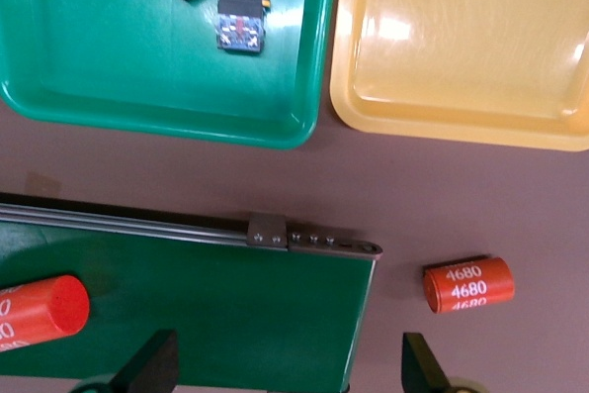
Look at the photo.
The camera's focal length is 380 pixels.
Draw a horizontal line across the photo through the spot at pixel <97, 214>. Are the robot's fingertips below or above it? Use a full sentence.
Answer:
The robot's fingertips appear below the spot at pixel <97, 214> in the photo.
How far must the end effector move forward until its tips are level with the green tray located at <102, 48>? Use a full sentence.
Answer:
The fingertips would come level with the green tray located at <102, 48> after a forward move of 17.1 centimetres.
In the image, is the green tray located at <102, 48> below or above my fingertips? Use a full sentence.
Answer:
In the image, the green tray located at <102, 48> is above the fingertips.
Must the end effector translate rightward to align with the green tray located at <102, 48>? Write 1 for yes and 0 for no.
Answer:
0
